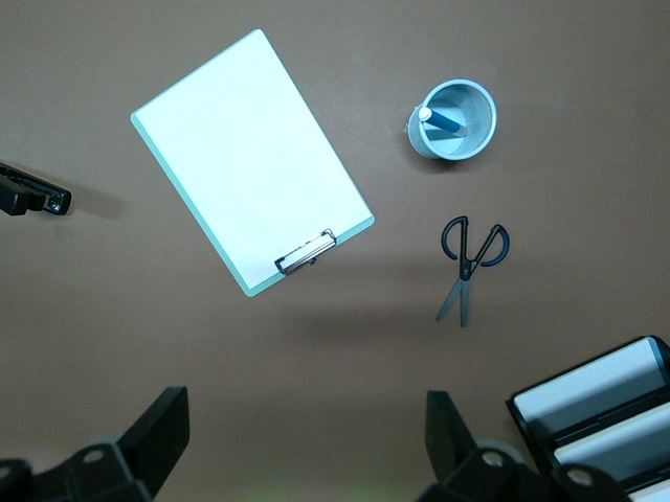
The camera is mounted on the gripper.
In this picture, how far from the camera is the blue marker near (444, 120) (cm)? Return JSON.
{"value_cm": 48.9}

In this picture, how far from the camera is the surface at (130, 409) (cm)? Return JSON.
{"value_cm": 64.1}

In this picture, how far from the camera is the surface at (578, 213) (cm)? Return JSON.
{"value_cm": 57.5}

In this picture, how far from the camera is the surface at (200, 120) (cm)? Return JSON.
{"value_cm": 56.5}

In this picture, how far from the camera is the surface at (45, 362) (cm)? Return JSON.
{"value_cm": 63.1}

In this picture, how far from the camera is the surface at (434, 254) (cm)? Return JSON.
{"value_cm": 58.9}

